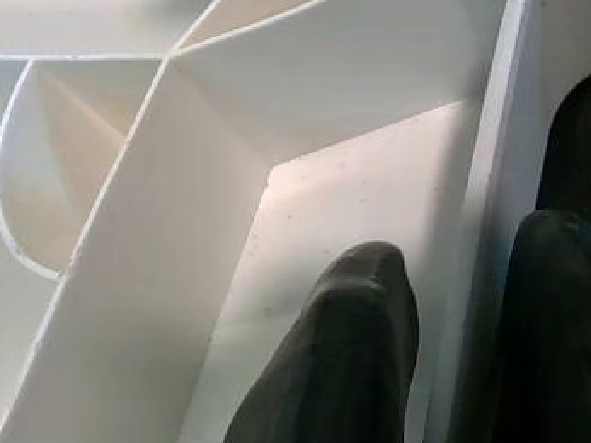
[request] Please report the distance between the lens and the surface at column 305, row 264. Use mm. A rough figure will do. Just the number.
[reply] 141
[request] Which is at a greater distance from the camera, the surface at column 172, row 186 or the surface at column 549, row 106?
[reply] surface at column 172, row 186
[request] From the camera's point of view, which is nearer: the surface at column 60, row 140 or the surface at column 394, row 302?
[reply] surface at column 394, row 302
